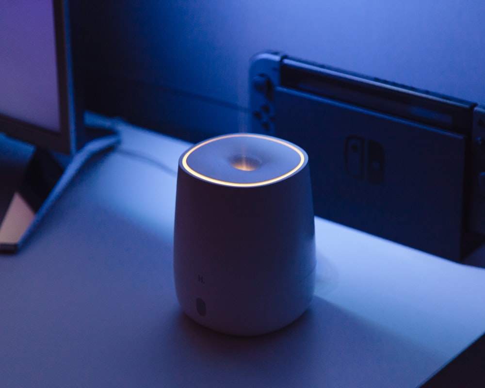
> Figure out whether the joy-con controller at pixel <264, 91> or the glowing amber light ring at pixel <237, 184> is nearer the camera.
glowing amber light ring
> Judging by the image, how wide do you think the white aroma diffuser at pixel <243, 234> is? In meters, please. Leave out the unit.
0.087
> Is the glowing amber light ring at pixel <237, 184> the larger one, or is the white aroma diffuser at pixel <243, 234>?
white aroma diffuser
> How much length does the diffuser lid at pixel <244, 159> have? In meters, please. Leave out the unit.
0.084
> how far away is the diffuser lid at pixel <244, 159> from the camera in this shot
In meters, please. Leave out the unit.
0.621
